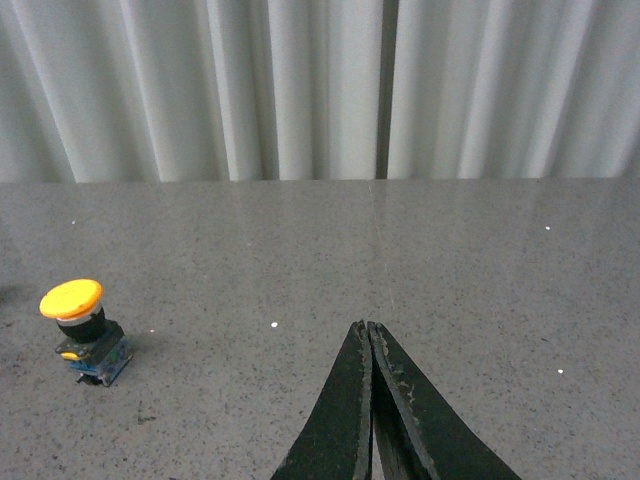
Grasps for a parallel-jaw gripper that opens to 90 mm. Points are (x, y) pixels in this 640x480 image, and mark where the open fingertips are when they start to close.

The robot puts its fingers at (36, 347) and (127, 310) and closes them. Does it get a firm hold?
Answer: Yes

